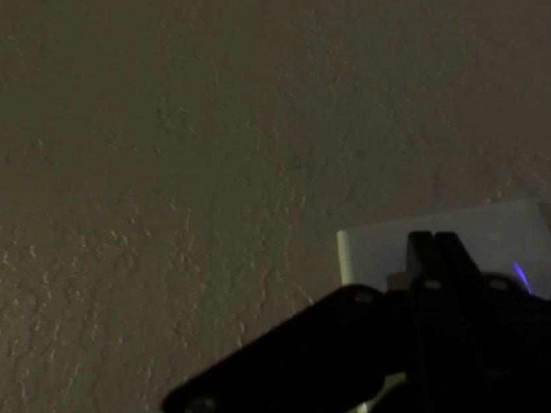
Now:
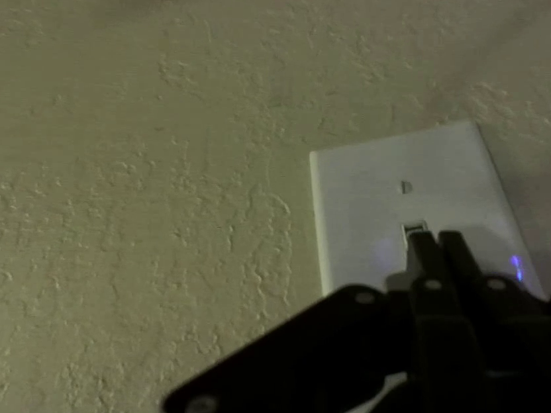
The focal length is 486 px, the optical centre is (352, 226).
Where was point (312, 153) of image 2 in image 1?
[340, 231]
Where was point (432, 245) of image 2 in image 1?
on the gripper
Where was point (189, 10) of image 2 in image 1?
[194, 47]
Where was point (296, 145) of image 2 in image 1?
[320, 220]
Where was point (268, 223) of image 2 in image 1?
hidden
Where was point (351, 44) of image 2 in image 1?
[381, 96]
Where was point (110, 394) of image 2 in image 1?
out of view
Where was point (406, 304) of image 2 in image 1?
on the gripper
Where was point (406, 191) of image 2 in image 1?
hidden
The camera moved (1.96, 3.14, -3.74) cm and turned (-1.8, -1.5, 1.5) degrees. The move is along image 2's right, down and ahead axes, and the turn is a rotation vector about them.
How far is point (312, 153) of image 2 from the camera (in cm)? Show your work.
Match in image 1: (340, 231)
Lens distortion: small
Without the rotation = (340, 231) rotated by (1.8, 1.5, -1.5) degrees = (353, 216)
Parallax in y = 216 − 153 = 63 px
Pixels from centre = 216 − 226 = -10 px
Depth = (focal length × move down − pixels from centre × move ahead) / parallax = (486 × 3.14 − (-10) × (-3.74)) / 63 = (1526.04 − 37.4) / 63 = 1488.64 / 63 = 23.6 cm
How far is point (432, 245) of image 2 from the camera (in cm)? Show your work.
Match in image 1: it moves with the camera, so can't triangulate
Depth by eye ≈ 15.5 cm
